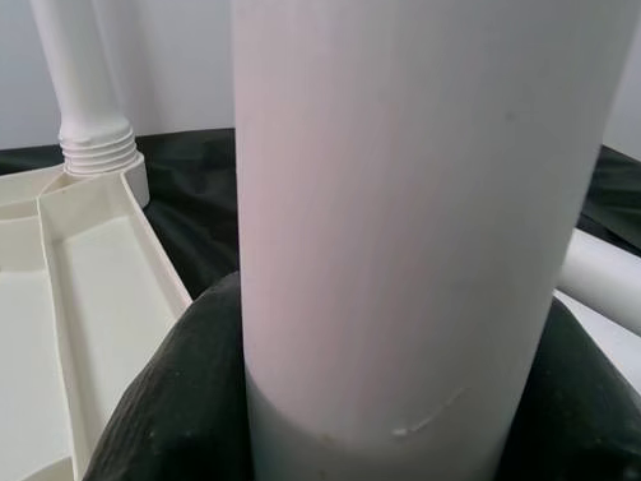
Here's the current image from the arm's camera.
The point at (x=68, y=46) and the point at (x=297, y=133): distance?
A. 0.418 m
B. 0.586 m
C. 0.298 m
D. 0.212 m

A

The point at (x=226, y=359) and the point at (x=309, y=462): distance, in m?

0.016 m.

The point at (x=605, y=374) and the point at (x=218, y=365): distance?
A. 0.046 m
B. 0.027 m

A

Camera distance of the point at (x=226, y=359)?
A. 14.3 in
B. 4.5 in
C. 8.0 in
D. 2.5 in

D

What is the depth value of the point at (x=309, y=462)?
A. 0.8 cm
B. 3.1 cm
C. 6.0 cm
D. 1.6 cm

C

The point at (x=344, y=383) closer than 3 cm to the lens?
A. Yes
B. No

B

